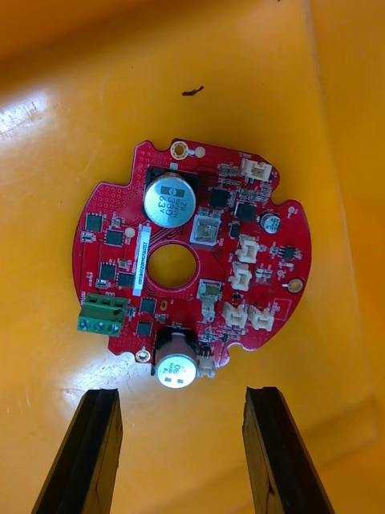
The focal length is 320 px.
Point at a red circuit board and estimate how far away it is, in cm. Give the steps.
Location: (270, 279)
Edges: (75, 238), (310, 266)
Span in the image = √((310 - 75)² + (266 - 238)²) = 237 px
True span ≈ 9.1 cm
Distance from the camera = focal length × true span / span in the image = 320 × 9.1 / 237 = 12.3 cm
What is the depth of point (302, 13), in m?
0.106
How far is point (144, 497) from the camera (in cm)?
18.0
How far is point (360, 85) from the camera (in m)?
0.102
